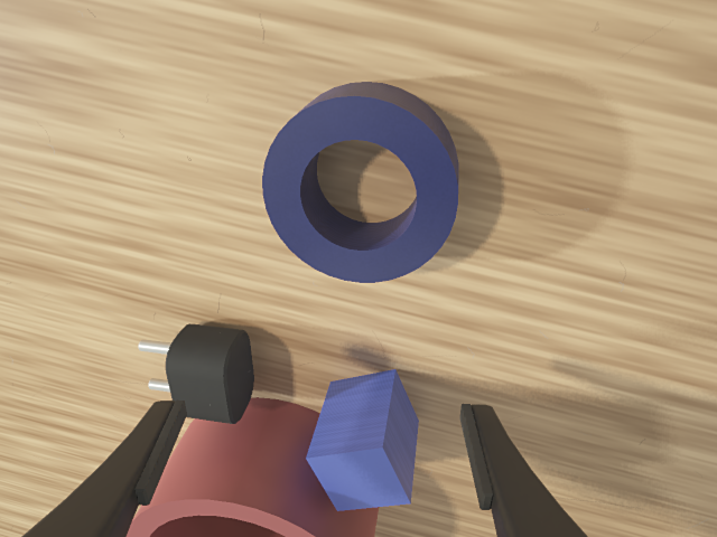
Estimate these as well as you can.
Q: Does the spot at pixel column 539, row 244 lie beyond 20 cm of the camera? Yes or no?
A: No.
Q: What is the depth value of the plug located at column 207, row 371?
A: 17.7 cm.
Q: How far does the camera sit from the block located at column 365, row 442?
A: 16.5 cm.
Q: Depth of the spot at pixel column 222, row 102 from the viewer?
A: 15.3 cm.
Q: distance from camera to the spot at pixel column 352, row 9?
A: 13.5 cm.
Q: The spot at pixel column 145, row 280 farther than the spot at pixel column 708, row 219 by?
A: 4.6 cm.
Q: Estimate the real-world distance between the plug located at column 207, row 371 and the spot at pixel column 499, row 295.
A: 10.1 cm.
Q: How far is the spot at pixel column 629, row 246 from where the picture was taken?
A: 15.4 cm.
